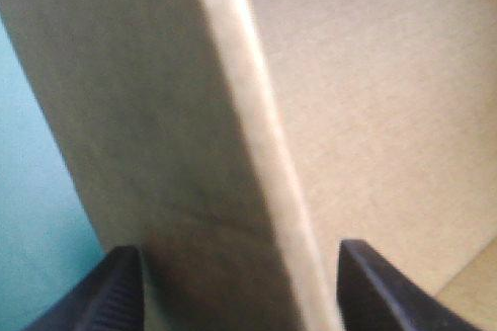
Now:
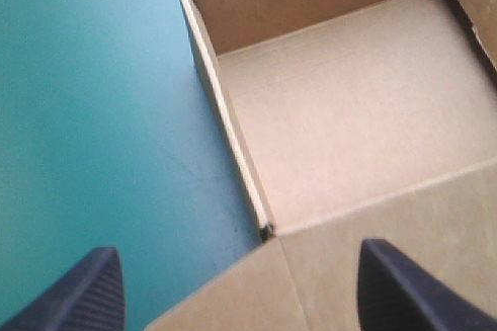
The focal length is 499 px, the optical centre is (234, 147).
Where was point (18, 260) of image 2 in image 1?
out of view
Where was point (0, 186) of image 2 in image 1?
out of view
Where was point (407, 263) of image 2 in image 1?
on the gripper
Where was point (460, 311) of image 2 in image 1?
on the gripper
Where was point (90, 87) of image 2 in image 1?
out of view
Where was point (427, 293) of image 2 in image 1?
on the gripper
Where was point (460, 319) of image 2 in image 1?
on the gripper
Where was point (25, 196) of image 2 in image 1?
out of view
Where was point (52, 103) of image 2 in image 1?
out of view
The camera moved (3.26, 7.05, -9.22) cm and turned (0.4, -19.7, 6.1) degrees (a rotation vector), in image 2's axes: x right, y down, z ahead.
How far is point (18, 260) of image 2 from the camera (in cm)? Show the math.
Same point in image 1: out of view, so can't triangulate
Estimated depth ~ 38.6 cm
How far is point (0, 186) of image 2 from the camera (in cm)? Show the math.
Same point in image 1: out of view, so can't triangulate
Estimated depth ~ 40.8 cm
